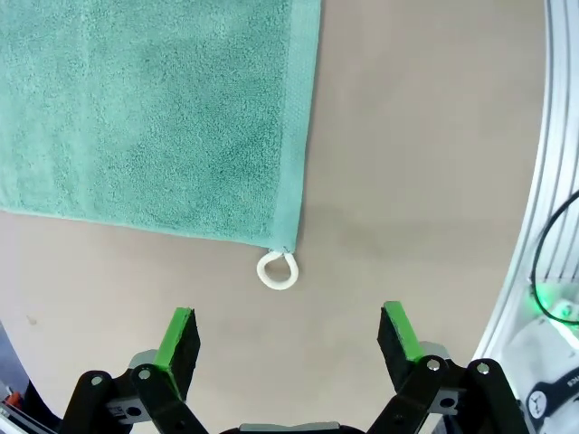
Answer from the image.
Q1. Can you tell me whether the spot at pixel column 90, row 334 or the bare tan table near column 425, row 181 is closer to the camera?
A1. The bare tan table near column 425, row 181, by the look of it.

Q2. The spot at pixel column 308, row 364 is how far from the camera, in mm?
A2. Maybe 267 millimetres.

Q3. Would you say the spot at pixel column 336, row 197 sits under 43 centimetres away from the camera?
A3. Yes

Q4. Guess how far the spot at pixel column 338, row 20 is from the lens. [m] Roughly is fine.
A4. 0.17 metres or so.

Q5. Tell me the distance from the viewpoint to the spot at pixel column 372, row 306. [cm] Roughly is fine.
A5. It's roughly 24 centimetres from the lens.

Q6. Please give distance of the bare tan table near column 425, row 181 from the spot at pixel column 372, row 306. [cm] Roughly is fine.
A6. About 10 centimetres, straight-line.

